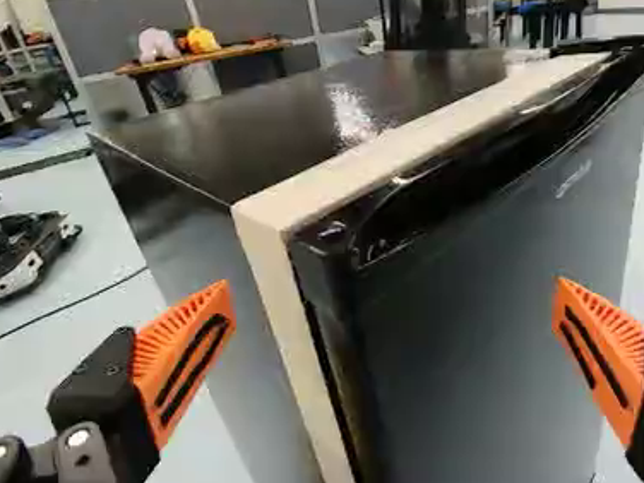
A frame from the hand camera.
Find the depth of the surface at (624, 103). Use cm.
Looking through the camera, the surface at (624, 103) is about 32.5 centimeters away.
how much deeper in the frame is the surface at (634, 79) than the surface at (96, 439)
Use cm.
Along the depth axis, the surface at (634, 79) lies beyond the surface at (96, 439) by 21.3 centimeters.
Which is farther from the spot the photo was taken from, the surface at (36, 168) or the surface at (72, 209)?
Of the surface at (36, 168) and the surface at (72, 209), the more distant from the viewpoint is the surface at (36, 168).
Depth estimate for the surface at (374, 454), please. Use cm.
The camera's distance to the surface at (374, 454) comes out to 23.7 centimeters.
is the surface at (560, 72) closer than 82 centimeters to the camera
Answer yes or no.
Yes.
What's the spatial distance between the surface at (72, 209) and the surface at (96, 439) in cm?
A string stretched from the surface at (72, 209) to the surface at (96, 439) would measure 291.0 centimeters.
